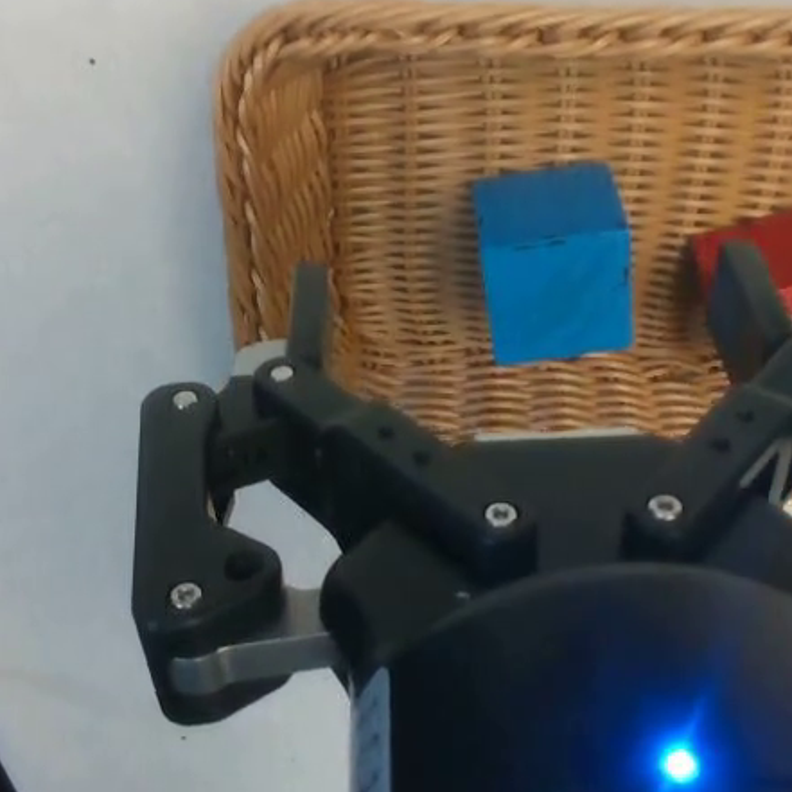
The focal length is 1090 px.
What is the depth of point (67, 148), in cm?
42.3
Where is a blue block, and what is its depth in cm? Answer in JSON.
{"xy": [552, 225], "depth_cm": 36.8}
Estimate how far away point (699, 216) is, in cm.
41.2
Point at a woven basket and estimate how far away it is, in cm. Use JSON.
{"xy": [363, 108], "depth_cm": 39.0}
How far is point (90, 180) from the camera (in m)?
0.43
